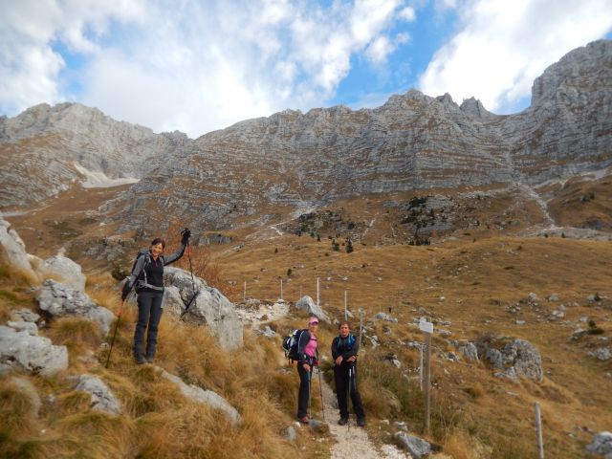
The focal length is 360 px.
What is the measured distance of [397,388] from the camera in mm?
9812

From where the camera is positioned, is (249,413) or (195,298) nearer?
(249,413)

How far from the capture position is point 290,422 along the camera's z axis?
7.08 m

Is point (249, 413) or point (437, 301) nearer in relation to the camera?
point (249, 413)

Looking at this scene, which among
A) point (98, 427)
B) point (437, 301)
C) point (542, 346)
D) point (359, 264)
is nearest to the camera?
point (98, 427)

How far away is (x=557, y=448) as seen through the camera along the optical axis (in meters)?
10.7

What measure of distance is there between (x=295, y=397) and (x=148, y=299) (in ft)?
13.0

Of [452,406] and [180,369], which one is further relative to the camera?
[452,406]

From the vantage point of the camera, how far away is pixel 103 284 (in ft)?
37.5

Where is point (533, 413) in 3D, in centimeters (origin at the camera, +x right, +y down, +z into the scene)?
(835, 677, 1310)

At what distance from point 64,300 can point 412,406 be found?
27.5 feet

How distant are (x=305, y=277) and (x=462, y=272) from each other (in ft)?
61.9

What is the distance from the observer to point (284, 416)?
7246 mm

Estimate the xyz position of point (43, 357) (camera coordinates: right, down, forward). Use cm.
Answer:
(-383, 187, 521)

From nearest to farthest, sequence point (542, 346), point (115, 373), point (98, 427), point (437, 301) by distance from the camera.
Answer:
1. point (98, 427)
2. point (115, 373)
3. point (542, 346)
4. point (437, 301)

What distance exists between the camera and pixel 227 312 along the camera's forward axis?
1021 centimetres

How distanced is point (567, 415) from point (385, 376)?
28.7ft

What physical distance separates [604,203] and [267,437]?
99006mm

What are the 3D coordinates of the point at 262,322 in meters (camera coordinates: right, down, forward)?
(-1.95, 4.18, 15.98)

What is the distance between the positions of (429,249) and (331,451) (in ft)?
181

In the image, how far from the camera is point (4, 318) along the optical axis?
5.88 metres

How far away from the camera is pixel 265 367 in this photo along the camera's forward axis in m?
9.32

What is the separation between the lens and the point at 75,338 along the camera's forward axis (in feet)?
20.8
